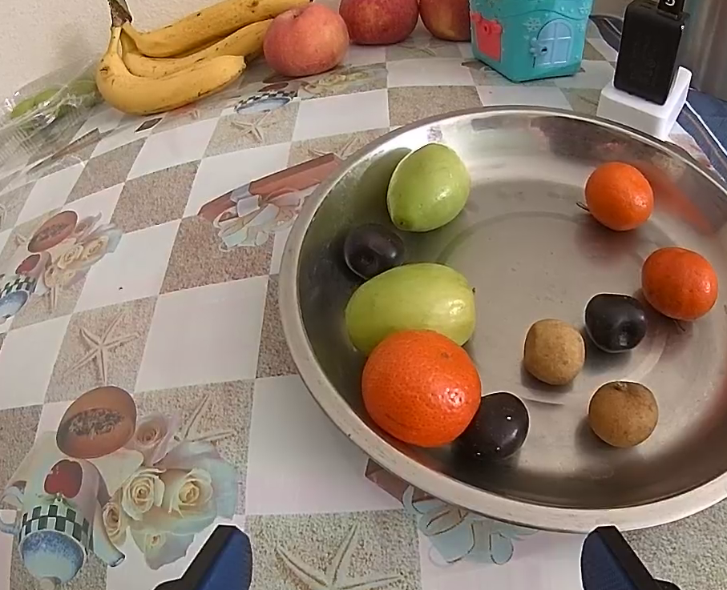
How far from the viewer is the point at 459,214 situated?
253mm

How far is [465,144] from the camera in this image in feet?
0.86

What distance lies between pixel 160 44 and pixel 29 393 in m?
0.35

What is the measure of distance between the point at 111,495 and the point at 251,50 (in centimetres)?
39.3

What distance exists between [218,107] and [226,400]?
0.28 meters

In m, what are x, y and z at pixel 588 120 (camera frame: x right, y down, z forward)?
(0.123, -0.106, 0.248)

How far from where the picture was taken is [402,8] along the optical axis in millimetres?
395

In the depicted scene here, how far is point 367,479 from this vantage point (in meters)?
0.17

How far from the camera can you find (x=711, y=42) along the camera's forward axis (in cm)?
31.2

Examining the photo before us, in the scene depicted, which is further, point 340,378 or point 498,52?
point 498,52

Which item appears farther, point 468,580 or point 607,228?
point 607,228

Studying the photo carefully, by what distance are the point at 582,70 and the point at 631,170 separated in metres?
0.20

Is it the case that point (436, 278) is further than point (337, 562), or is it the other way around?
point (436, 278)

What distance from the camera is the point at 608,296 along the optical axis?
0.18 metres

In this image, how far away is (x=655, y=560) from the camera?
0.432 ft

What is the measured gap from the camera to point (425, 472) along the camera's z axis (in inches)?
5.43

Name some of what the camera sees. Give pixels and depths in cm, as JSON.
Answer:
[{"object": "bananas", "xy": [173, 60], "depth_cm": 42.8}]

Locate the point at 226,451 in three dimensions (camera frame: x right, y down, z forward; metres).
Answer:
(-0.057, 0.061, 0.188)
